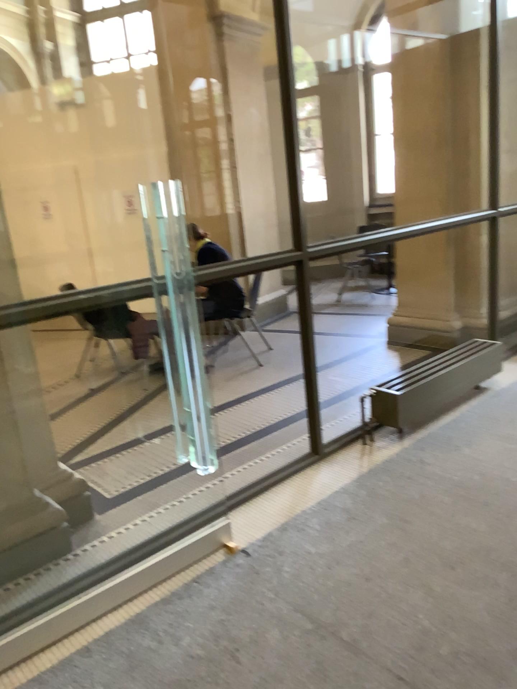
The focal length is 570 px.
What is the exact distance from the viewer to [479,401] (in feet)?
12.3

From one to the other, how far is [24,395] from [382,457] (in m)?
1.85

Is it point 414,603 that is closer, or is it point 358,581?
point 414,603

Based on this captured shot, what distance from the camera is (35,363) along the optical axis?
8.86 feet

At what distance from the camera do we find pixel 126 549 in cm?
248

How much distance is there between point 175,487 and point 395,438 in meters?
1.27

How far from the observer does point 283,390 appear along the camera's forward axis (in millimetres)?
4352

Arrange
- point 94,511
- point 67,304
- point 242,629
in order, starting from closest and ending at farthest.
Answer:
1. point 242,629
2. point 67,304
3. point 94,511

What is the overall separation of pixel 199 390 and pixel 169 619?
33.1 inches

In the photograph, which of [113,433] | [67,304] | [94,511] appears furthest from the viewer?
[113,433]

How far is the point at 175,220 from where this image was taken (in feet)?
6.94

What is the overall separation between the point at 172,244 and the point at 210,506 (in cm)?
134

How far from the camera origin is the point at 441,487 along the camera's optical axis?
2736 mm

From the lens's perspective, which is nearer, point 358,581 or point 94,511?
point 358,581

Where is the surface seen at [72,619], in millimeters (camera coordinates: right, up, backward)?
(-668, -989, -2039)

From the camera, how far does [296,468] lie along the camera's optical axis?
3053 mm

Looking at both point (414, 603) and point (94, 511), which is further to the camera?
point (94, 511)

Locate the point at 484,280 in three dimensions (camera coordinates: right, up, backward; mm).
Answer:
(1688, 469, -4277)

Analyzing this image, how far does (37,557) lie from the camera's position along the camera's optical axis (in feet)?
8.14

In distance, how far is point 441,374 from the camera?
3473 millimetres

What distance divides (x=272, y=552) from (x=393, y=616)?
0.59 metres

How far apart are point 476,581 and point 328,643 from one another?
615 mm

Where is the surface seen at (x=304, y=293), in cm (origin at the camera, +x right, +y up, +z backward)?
(22, 25, -285)
